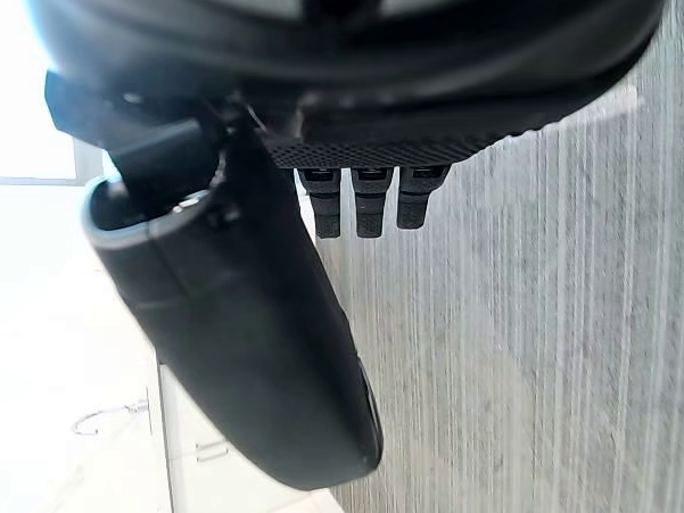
farther one between the surface at [80, 132] and the surface at [578, 481]: The surface at [578, 481]
depth reading for the surface at [471, 278]: 36 in
sensor-to-surface at [418, 256] distance: 44 in
distance from camera to the surface at [614, 203]: 25 in
the surface at [593, 495] depth value: 27 in
the surface at [593, 495] → the surface at [614, 203] length: 23 in
the surface at [578, 481]–the surface at [471, 278] distance: 19 in
the surface at [418, 256] to the surface at [337, 445] straight line: 43 in
